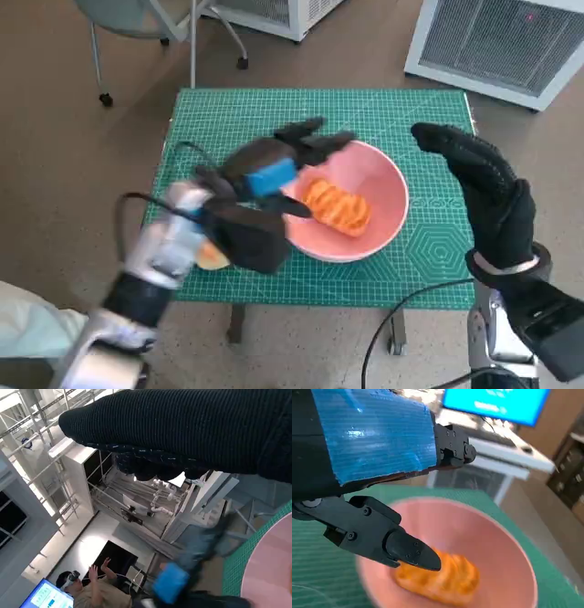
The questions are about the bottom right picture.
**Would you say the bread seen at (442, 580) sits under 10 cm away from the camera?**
no

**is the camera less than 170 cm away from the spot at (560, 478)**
no

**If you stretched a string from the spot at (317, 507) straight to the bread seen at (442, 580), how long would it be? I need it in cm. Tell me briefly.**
Straight line: 18 cm.

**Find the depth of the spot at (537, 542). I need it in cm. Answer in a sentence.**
The depth is 163 cm.

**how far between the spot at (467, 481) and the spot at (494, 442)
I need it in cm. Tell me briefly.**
About 42 cm, straight-line.

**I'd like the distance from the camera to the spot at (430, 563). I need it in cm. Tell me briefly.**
11 cm or so.

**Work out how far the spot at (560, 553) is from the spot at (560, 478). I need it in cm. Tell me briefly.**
Straight line: 150 cm.

